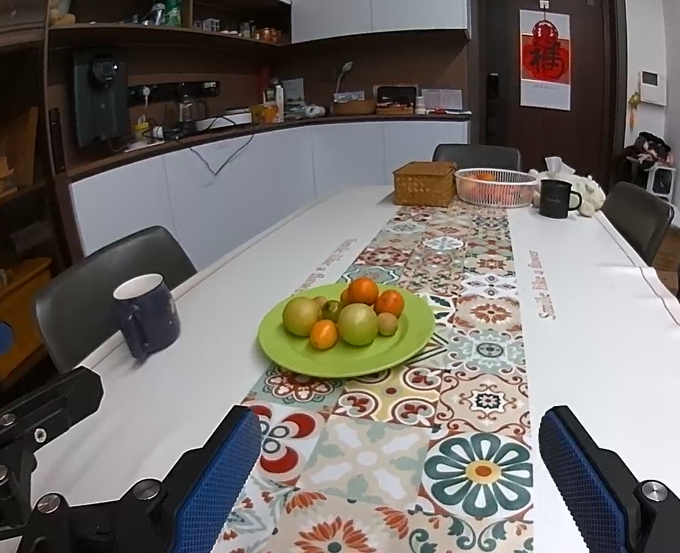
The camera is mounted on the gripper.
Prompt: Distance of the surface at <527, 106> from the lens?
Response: 2.1 metres

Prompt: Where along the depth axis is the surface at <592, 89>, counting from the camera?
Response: 1.9 metres

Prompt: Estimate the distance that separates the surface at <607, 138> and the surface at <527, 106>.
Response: 0.6 metres

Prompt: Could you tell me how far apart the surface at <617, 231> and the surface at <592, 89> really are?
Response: 1.8 metres

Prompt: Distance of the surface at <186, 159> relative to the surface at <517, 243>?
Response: 1.1 metres

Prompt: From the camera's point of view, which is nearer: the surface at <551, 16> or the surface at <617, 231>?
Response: the surface at <617, 231>

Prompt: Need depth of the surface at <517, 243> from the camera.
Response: 0.8 metres

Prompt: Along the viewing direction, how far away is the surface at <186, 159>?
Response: 1.3 metres

